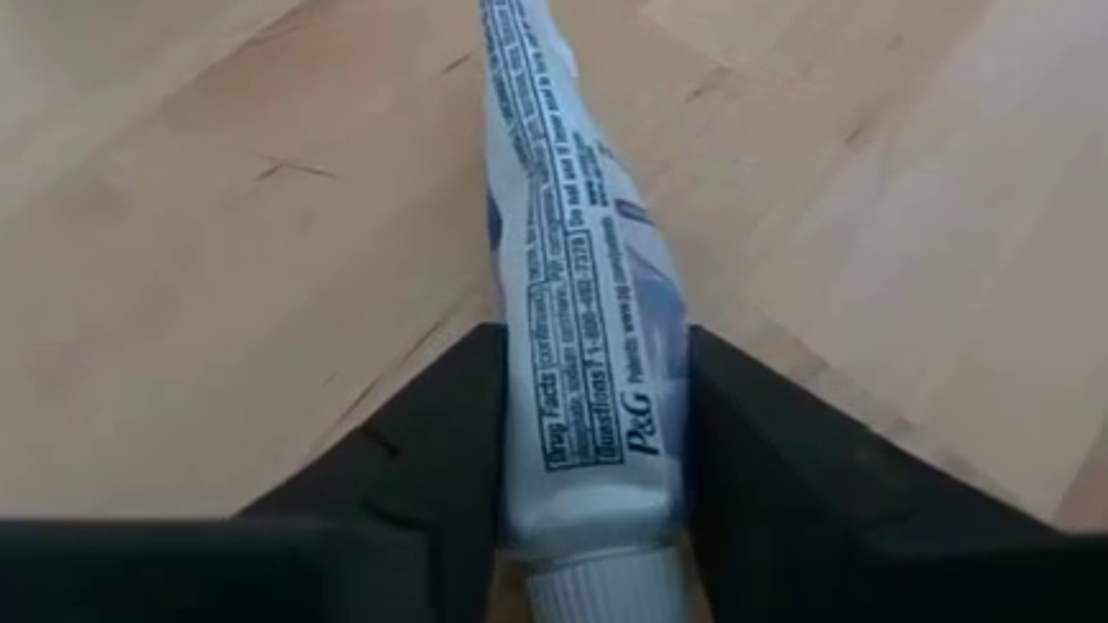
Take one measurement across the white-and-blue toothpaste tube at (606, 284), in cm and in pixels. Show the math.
True size ≈ 2.0 cm
Endpoints: (502, 290), (678, 281)
Size in pixels = sqrt((678 - 502)^2 + (290 - 281)^2) = 176 px
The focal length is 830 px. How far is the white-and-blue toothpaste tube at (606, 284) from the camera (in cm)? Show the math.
Depth = focal length * true size / size in pixels = 830 * 2.0 / 176 = 9.4 cm
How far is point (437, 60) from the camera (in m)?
0.131
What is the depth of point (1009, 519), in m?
0.062
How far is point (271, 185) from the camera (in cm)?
12.0
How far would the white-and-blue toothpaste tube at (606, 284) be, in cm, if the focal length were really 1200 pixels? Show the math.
Depth = focal length * true size / size in pixels = 1200 * 2.0 / 176 = 13.6 cm
